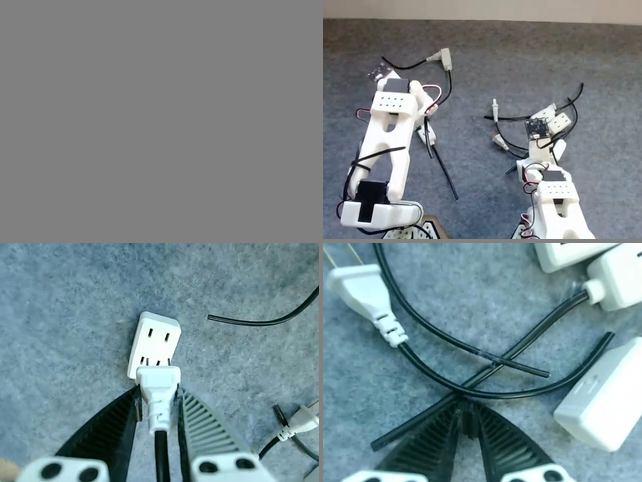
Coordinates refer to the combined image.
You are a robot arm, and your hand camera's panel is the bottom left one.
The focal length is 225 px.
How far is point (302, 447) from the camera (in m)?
0.23
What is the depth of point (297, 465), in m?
0.25
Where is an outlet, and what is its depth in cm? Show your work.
Location: (156, 335)
Endpoints: (132, 343), (173, 354)
Span in the image = √((173 - 132)² + (354 - 343)²) = 42 px
True span ≈ 3.1 cm
Depth = focal length · true span / span in the image = 225 · 3.1 / 42 = 16.6 cm
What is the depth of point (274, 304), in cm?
17.8
